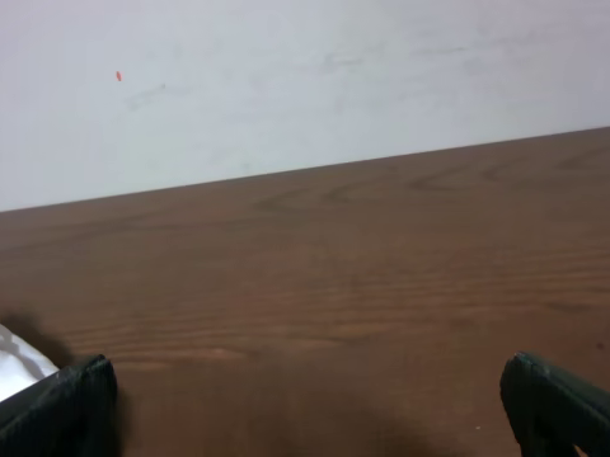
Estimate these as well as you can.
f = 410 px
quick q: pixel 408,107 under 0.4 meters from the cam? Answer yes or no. no
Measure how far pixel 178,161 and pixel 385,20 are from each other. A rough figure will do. 0.34 meters
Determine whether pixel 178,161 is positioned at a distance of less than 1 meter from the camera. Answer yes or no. yes
